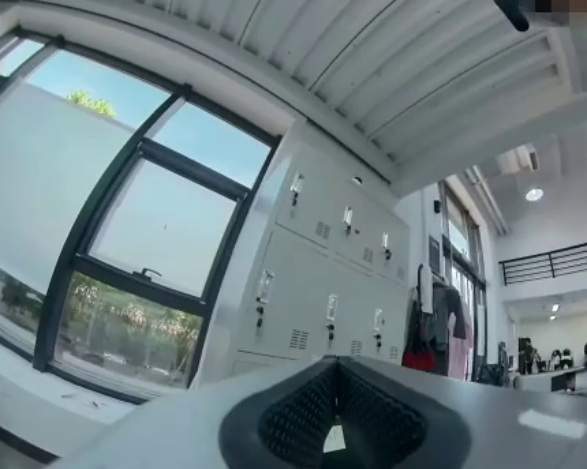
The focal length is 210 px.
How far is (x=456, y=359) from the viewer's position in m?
1.348

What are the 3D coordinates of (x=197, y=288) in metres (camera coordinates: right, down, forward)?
(-0.612, 0.325, 1.241)

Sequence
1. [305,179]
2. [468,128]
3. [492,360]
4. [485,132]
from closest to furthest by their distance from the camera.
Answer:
[305,179] < [485,132] < [468,128] < [492,360]

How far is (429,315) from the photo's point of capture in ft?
4.658

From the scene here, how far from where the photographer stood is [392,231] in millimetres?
1119

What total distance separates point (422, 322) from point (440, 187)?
359.9 cm

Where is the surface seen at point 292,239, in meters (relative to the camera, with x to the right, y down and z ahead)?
(-0.003, 0.017, 0.771)

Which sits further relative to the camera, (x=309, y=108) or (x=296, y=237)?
(x=309, y=108)

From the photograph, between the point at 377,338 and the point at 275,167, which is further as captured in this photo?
the point at 275,167

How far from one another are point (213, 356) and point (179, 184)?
3.737ft

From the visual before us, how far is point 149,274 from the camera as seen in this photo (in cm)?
113.1

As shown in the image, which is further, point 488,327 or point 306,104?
point 488,327

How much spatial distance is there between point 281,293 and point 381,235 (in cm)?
66.8

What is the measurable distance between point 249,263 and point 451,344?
6.078ft

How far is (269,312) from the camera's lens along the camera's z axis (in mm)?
646

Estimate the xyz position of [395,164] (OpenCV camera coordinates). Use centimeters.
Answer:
(110.5, -81.4, 207.9)

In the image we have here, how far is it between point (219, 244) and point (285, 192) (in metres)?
0.774

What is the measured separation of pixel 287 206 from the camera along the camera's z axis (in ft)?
2.625

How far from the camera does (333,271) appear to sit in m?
0.822

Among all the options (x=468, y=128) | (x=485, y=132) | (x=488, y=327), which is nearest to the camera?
(x=485, y=132)

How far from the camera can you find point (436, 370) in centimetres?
124.8

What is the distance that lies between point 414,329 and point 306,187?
145.0cm

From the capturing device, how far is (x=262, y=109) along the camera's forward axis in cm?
162.4
